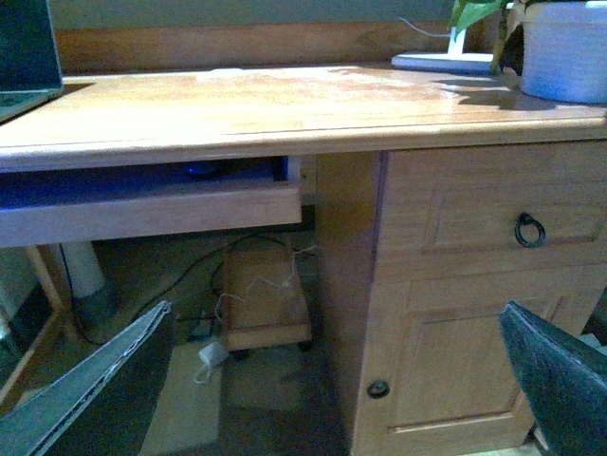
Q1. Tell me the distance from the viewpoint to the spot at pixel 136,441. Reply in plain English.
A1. The z-distance from the camera to the spot at pixel 136,441 is 8.3 cm.

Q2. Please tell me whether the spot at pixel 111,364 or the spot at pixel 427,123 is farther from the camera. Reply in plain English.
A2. Comparing the spot at pixel 427,123 and the spot at pixel 111,364, the more distant object is the spot at pixel 427,123.

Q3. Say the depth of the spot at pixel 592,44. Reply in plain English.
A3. The spot at pixel 592,44 lies at roughly 46.1 cm from the camera.

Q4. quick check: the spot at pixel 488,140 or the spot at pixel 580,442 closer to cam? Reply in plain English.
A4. Looking at the spot at pixel 488,140 and the spot at pixel 580,442, the camera sits closer to the spot at pixel 580,442.

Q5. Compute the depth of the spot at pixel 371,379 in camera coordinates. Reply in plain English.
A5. Looking through the camera, the spot at pixel 371,379 is about 65.2 cm away.

